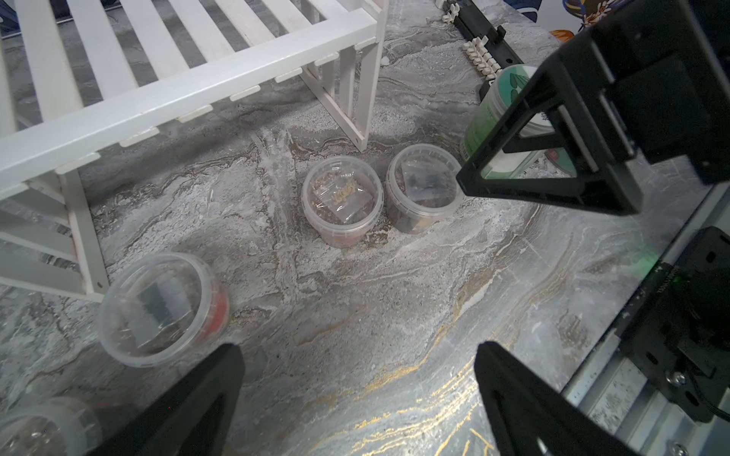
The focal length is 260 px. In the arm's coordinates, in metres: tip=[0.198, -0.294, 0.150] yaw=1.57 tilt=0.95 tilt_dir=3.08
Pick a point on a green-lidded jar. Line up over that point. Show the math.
Green-lidded jar: at (500, 100)
Spot straight below the gripper: (346, 355)
Gap right in the image ≈ 0.142 m
Gap up in the image ≈ 0.204 m
Image right, in the arm's axes = (cos(yaw), sin(yaw)) = (cos(1.57), sin(1.57)) = (0.001, 1.000)
Image up, in the arm's axes = (-sin(yaw), cos(yaw)) = (-1.000, 0.001)
Move = gap right × image right + gap up × image up = 0.142 × (0.001, 1.000) + 0.204 × (-1.000, 0.001) = (-0.204, 0.142) m
Goal = tip + move = (0.198, -0.294) + (-0.204, 0.142) = (-0.006, -0.152) m
Length of the move = √((-0.204)² + 0.142²) = 0.249 m
Already lined up (within 0.02 m)? 0.249 ≥ 0.02, so no
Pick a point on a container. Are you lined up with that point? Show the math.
Container: at (163, 314)
Spot straight below the gripper: (346, 355)
Gap right in the image ≈ -0.125 m
Gap up in the image ≈ 0.024 m
Image right, in the arm's axes = (cos(yaw), sin(yaw)) = (cos(1.57), sin(1.57)) = (0.001, 1.000)
Image up, in the arm's axes = (-sin(yaw), cos(yaw)) = (-1.000, 0.001)
Move = gap right × image right + gap up × image up = -0.125 × (0.001, 1.000) + 0.024 × (-1.000, 0.001) = (-0.024, -0.125) m
Goal = tip + move = (0.198, -0.294) + (-0.024, -0.125) = (0.174, -0.419) m
Length of the move = √((-0.024)² + (-0.125)²) = 0.127 m
Lined up (within 0.02 m)? 0.127 ≥ 0.02, so no
